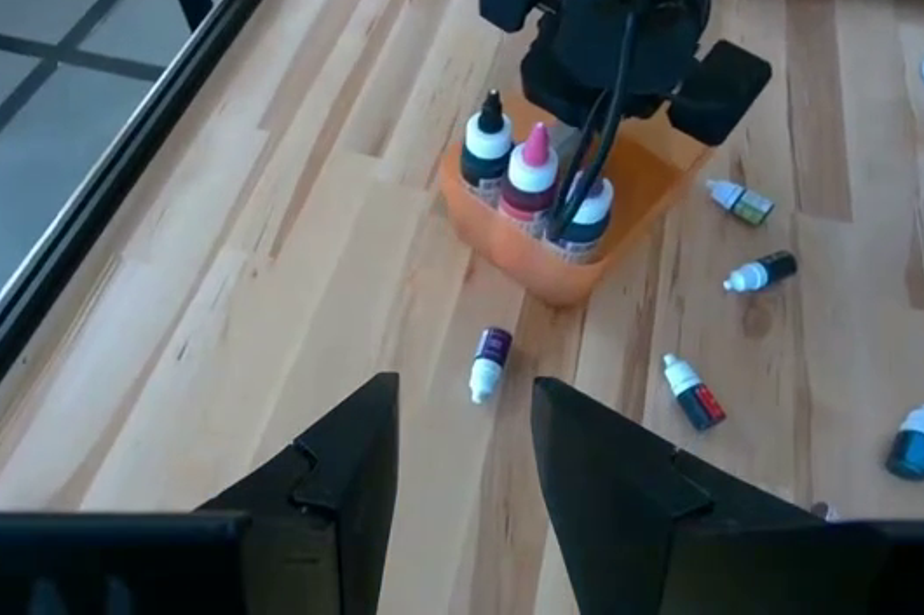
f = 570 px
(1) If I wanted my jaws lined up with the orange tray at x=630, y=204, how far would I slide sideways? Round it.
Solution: 6 inches right
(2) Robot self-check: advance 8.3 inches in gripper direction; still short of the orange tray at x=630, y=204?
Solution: yes
